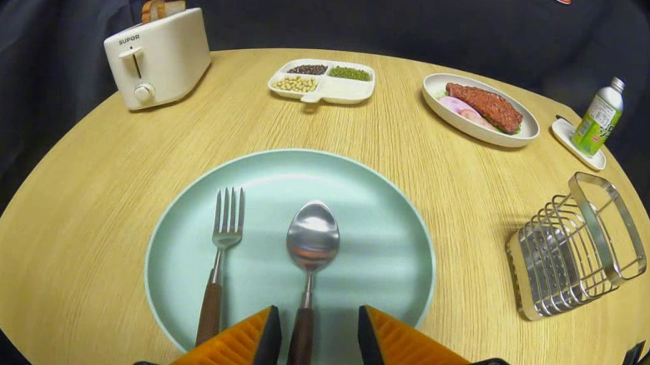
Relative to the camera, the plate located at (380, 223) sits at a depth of 8.2 in.
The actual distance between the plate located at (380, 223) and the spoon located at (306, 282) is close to 3.1 in.
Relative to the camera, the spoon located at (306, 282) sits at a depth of 6.7 in.
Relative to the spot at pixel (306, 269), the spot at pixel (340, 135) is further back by 5.3 in.
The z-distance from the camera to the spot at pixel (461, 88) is 15.1 in.
